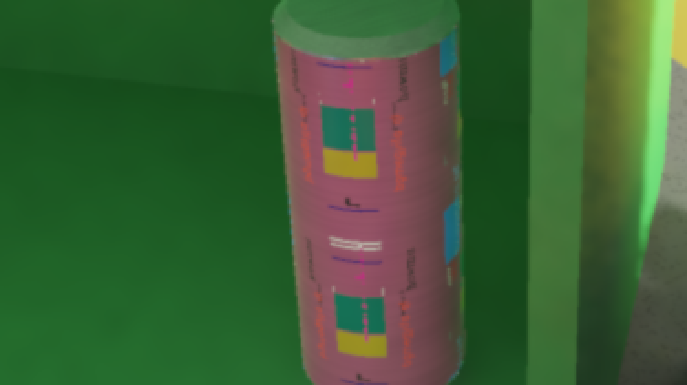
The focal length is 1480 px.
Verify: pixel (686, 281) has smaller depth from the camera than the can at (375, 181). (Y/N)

N

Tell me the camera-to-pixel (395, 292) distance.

0.448 m

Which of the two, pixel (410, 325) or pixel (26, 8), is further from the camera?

pixel (26, 8)

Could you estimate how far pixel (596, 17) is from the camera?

0.329 m

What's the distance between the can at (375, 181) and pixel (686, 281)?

0.169 m

